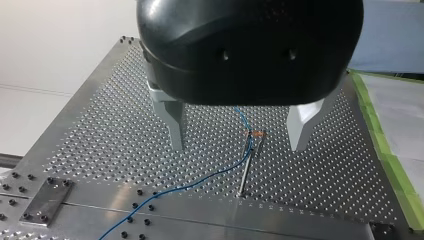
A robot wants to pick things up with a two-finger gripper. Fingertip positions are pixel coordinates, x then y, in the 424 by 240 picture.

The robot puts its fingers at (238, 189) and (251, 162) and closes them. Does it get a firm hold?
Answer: Yes

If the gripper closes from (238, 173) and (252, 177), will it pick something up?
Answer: Yes

